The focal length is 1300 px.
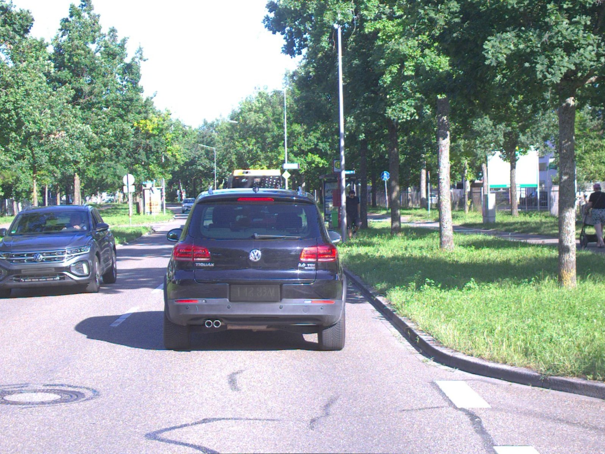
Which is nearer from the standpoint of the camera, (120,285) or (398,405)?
(398,405)

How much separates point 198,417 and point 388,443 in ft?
5.55

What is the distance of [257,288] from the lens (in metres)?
12.0

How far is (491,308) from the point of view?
1521cm

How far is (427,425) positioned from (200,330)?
3.83 meters

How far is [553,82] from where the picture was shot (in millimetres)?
18228

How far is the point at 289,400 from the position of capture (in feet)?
32.8

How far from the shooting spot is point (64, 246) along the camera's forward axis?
72.3ft

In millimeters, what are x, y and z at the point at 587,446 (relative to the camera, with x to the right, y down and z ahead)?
(1816, 1387, 8272)

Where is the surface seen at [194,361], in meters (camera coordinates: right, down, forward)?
(-1.03, 1.28, 12.43)

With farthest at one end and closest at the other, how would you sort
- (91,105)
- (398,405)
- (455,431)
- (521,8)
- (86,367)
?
(91,105), (521,8), (86,367), (398,405), (455,431)

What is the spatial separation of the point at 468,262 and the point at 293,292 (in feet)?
47.3

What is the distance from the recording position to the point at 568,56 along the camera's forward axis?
16.4 meters

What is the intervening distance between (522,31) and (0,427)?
9.84 meters

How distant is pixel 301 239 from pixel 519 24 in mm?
6418

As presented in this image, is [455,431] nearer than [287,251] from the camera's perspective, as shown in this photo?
Yes

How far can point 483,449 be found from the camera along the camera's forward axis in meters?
8.13

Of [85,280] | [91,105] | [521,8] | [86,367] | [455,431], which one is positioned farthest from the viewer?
[91,105]

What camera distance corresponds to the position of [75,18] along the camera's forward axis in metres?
60.2

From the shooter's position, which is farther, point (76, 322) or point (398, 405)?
point (76, 322)

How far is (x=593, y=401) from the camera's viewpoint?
10.2 metres

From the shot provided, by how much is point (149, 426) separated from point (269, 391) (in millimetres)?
1809

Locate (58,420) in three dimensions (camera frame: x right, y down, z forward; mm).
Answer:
(-1710, 1342, 9053)
